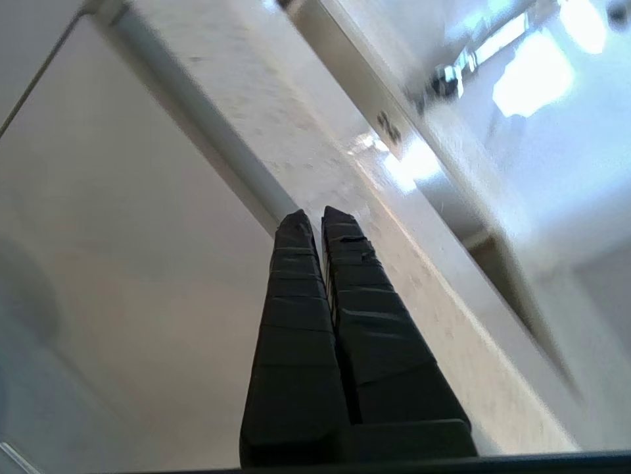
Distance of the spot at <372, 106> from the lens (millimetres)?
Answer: 705 millimetres.
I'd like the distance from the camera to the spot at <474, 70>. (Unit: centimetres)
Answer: 73.4 centimetres.
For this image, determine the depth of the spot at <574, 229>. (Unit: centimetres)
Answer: 80.1 centimetres.
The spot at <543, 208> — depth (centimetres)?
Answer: 80.0 centimetres.
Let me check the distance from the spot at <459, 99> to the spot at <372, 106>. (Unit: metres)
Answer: 0.170 metres.
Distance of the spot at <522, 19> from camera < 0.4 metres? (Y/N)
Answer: N.
